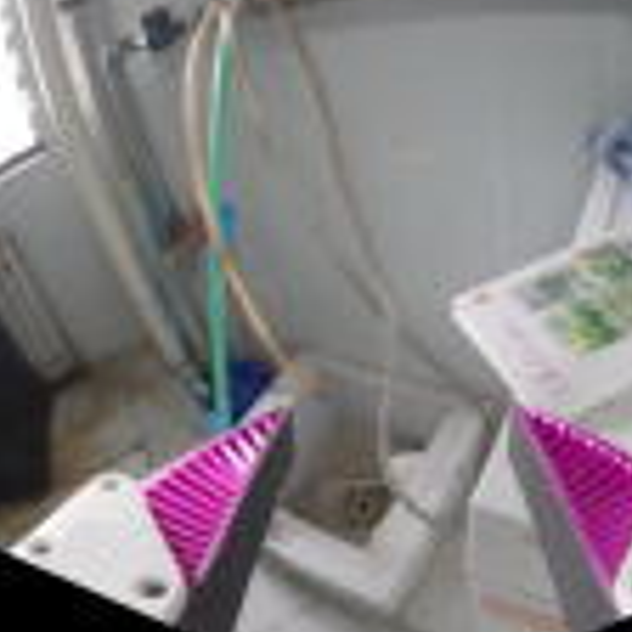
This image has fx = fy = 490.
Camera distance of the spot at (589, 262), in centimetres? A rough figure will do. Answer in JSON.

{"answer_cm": 40}

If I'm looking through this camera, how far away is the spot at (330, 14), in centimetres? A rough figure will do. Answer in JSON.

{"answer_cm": 77}

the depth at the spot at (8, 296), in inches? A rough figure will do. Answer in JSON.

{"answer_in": 72}

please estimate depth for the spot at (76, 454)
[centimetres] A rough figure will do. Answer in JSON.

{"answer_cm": 176}

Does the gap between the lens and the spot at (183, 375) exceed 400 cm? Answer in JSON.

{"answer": false}

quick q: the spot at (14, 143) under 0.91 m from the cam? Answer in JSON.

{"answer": false}

